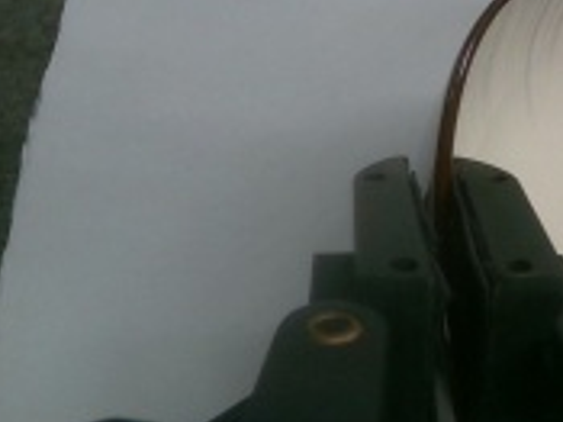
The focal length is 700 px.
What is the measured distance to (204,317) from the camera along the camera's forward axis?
14.2 centimetres

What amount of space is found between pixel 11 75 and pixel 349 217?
2.591ft

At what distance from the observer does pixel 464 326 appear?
8.2 centimetres

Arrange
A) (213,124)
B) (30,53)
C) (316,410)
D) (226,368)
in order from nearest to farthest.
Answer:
(316,410), (226,368), (213,124), (30,53)

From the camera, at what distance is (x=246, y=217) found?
15.4 centimetres

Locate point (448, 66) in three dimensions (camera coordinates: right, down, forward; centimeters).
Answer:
(4.8, -4.2, 19.6)

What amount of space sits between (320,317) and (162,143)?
8.8 centimetres

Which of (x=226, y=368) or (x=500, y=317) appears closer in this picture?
(x=500, y=317)

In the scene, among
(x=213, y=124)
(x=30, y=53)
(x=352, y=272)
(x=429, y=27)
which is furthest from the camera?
(x=30, y=53)

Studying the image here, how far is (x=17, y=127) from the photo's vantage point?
0.840 meters

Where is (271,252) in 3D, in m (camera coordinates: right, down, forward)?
(-0.002, 0.009, 0.152)

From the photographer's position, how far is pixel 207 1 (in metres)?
0.174

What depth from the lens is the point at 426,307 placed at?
0.078 metres

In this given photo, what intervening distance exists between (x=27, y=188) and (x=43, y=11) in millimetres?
845

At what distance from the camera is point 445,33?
0.201 meters

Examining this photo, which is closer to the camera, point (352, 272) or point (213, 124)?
point (352, 272)

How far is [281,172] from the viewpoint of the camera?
16.1 centimetres

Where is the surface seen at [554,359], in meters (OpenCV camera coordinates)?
(0.028, 0.015, 0.070)

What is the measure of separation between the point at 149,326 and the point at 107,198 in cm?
2.7

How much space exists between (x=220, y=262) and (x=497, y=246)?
77mm

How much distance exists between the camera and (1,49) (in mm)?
867

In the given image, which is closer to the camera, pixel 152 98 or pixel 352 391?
pixel 352 391
